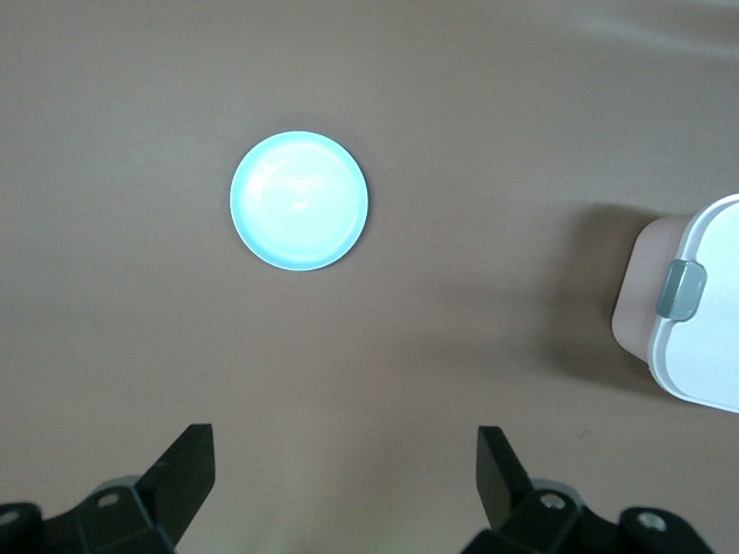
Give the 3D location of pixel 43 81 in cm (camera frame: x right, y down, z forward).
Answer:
(-43.8, -26.7, 59.0)

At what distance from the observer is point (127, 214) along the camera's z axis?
615 millimetres

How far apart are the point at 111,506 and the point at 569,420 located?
0.678m

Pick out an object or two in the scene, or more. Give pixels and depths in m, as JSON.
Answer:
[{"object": "blue plate", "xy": [300, 201], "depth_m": 0.609}]

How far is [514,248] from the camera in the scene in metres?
0.625

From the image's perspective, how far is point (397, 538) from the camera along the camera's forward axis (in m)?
0.685

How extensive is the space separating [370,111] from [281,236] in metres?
0.207

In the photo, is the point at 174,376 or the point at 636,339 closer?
the point at 636,339

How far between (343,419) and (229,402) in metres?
0.169

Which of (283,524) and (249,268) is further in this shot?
(283,524)

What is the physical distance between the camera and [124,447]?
0.661 metres

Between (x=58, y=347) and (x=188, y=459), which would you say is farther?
(x=58, y=347)

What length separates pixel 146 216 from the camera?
2.018 ft

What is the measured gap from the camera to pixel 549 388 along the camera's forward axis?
0.653 metres

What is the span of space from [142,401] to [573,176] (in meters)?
0.693

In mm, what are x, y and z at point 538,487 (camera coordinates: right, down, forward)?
(43, 54, 116)

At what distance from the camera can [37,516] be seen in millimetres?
102

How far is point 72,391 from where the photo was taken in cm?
64.9
